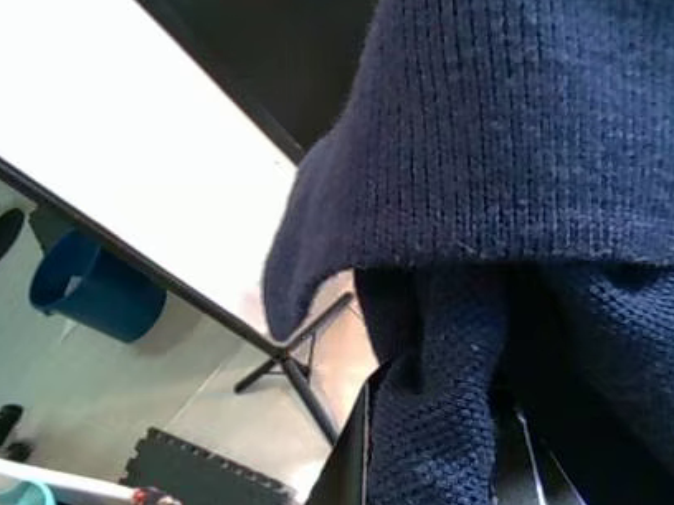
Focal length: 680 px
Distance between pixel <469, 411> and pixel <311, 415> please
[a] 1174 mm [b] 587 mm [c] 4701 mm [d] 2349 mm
[a] 1174 mm
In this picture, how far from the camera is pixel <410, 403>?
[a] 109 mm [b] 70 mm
[b] 70 mm
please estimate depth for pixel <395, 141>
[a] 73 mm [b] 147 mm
[a] 73 mm
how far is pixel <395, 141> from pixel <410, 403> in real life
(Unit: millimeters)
28 mm
